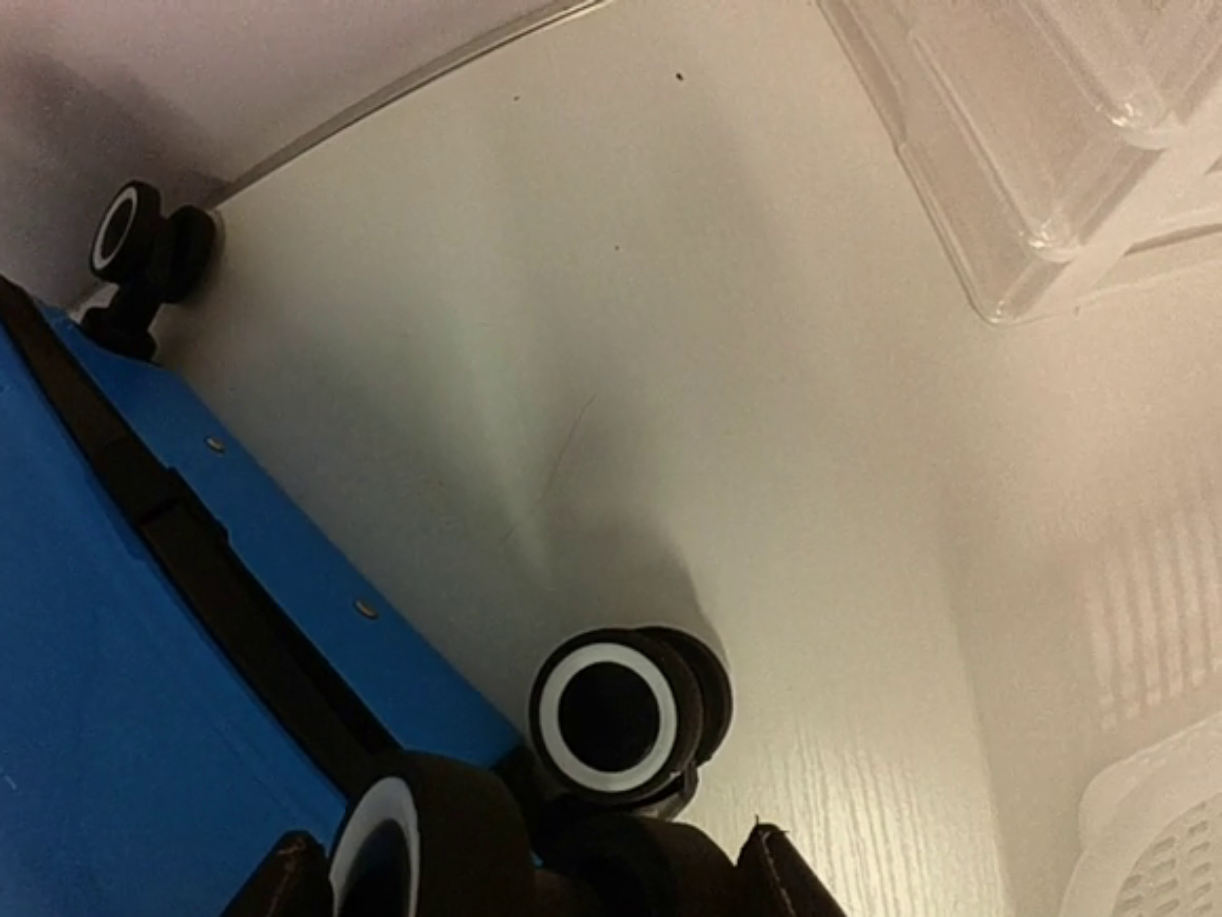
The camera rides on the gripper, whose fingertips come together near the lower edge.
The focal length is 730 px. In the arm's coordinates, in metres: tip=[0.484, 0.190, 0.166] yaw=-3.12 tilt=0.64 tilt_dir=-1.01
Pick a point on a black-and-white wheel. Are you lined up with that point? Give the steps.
Black-and-white wheel: pixel (616, 705)
Going straight down, the gripper lands at: (668, 718)
Error right in the picture ≈ -0.016 m
Error up in the picture ≈ 0.003 m
Picture right, in the arm's axes = (cos(yaw), sin(yaw)) = (cos(-3.12), sin(-3.12)) = (-1.000, -0.022)
Picture up, in the arm's axes = (-sin(yaw), cos(yaw)) = (0.022, -1.000)
Move = error right × picture right + error up × picture up = -0.016 × (-1.000, -0.022) + 0.003 × (0.022, -1.000) = (0.016, -0.003) m
Target = tip + move = (0.484, 0.190) + (0.016, -0.003) = (0.500, 0.187) m
Length of the move = √(0.016² + (-0.003)²) = 0.016 m
Lined up (within 0.02 m)? 0.016 < 0.02, so yes
